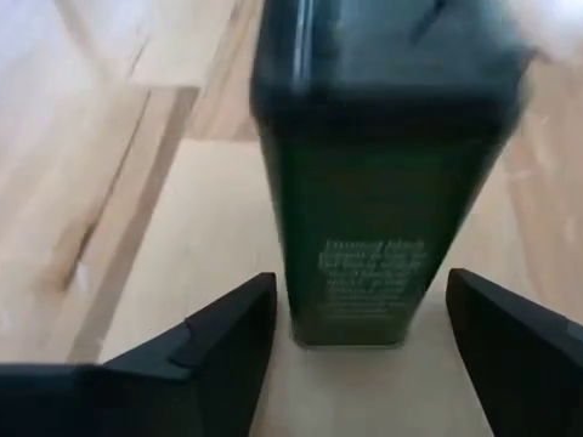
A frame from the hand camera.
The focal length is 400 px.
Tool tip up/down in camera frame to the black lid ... Up
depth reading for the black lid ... 5 centimetres
